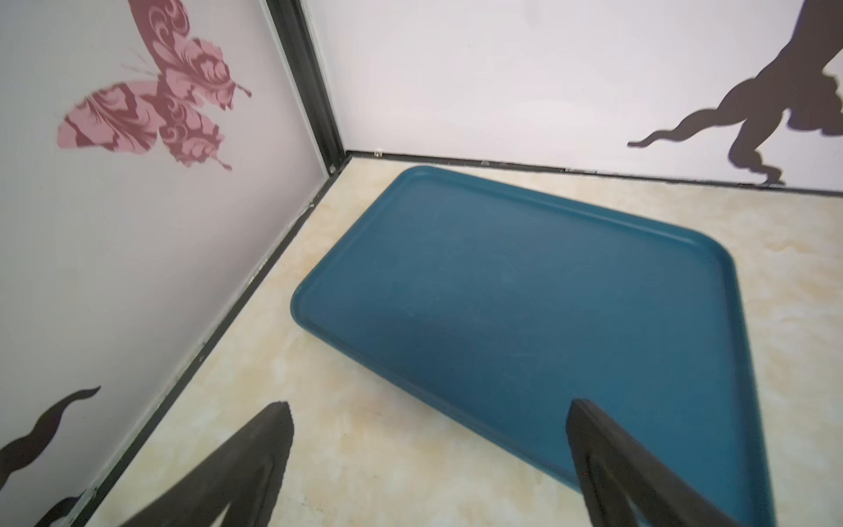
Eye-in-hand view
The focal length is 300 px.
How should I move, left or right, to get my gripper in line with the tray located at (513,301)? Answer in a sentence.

Relative to the end effector, the tray located at (513,301) falls on the right.

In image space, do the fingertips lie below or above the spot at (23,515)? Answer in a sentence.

In the image, the fingertips are above the spot at (23,515).

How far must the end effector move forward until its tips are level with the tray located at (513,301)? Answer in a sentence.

The remaining forward travel before the fingers are even with the tray located at (513,301) is 17.7 centimeters.

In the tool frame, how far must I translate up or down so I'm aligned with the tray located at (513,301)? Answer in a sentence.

The TCP, moving up or down in gripper coordinates to center on the tray located at (513,301), needs to go 8.5 centimeters down.

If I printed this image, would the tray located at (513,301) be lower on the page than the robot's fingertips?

No.

